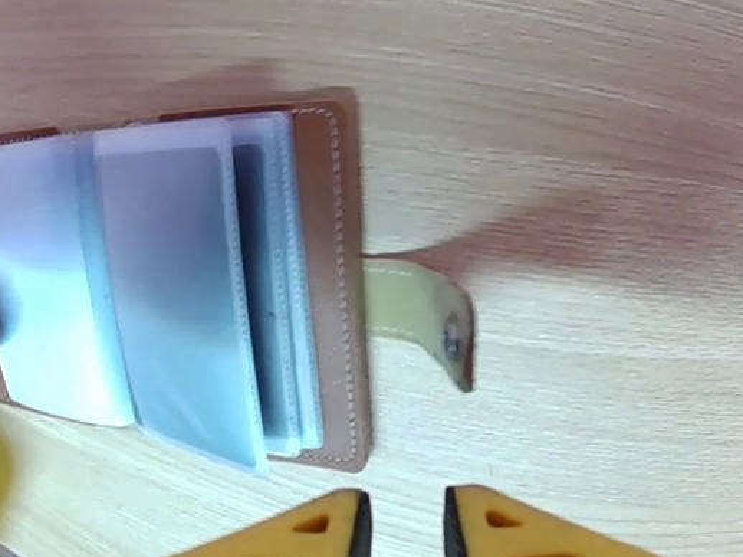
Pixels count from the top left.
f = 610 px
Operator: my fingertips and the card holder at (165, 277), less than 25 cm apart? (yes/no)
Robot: Yes
